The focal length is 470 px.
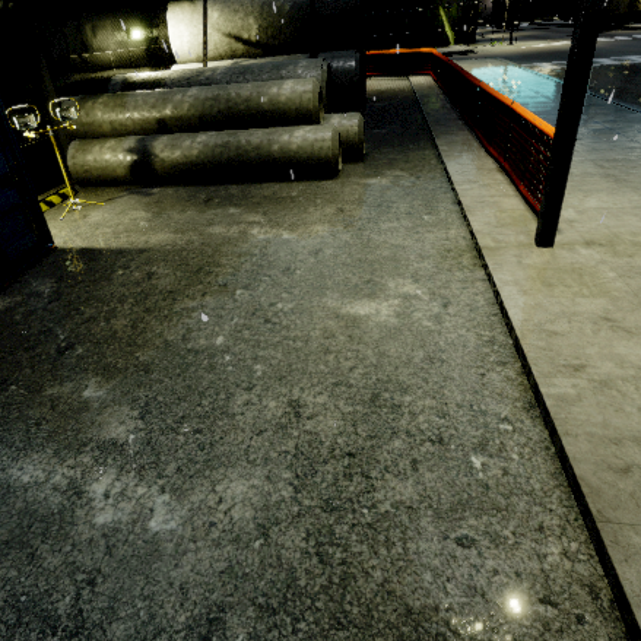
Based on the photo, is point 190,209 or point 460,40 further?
point 460,40

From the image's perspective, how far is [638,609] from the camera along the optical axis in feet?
7.80

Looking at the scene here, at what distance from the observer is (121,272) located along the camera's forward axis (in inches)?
244

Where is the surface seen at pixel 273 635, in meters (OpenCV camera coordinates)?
(-0.25, 1.61, 2.46)

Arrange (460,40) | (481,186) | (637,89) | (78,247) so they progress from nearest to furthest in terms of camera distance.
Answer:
(78,247) → (481,186) → (637,89) → (460,40)

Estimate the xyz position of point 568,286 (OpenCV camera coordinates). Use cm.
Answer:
(254, -36, 493)

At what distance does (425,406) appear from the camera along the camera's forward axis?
3.79 meters

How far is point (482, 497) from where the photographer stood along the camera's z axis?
3.09 meters

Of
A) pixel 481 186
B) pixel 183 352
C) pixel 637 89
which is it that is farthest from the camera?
pixel 637 89

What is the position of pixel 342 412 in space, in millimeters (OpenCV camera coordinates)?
(164, 725, 3781)

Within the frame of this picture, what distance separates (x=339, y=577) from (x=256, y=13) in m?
14.4

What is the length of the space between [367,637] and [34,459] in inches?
107

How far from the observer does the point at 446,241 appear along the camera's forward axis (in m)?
6.40

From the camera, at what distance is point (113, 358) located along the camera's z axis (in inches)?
179

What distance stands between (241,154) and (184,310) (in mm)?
4924

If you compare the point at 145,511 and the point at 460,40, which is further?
the point at 460,40

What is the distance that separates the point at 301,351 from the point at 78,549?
2.36m

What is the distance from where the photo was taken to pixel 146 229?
7510mm

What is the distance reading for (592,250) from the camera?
5.59 metres

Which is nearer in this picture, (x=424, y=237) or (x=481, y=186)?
(x=424, y=237)

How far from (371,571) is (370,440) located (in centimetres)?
97

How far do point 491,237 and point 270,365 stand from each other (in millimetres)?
3503

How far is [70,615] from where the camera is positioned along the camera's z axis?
8.45ft
